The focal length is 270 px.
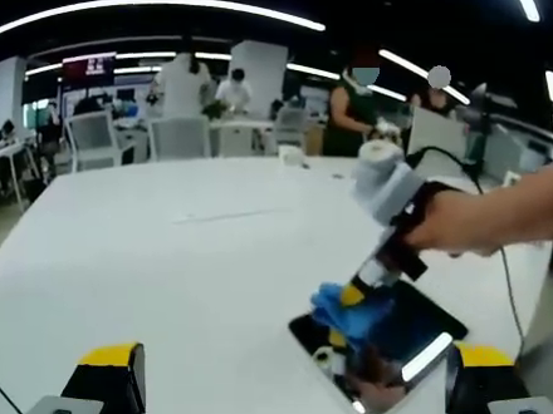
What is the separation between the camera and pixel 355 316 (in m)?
0.293

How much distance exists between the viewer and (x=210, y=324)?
292 millimetres

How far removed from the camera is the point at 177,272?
0.381 metres

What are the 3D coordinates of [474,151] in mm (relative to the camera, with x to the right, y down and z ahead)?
(1632, -507, 1742)

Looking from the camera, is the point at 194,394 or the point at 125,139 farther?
the point at 125,139

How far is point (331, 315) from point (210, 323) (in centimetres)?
14.9

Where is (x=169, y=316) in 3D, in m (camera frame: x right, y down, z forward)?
(-0.136, 0.134, 0.293)

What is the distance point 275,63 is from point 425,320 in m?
5.772

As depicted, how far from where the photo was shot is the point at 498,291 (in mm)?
373

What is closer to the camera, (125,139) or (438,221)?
(438,221)

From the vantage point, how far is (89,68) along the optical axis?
1969 millimetres

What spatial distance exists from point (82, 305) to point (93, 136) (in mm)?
1958

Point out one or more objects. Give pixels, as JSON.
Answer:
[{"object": "mirror", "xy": [406, 343]}]

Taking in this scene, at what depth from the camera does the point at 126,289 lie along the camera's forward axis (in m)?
0.326

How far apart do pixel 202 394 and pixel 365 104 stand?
182.0cm

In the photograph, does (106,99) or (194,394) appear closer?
(194,394)

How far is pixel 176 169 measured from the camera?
95.0 cm

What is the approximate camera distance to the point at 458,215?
0.685 feet
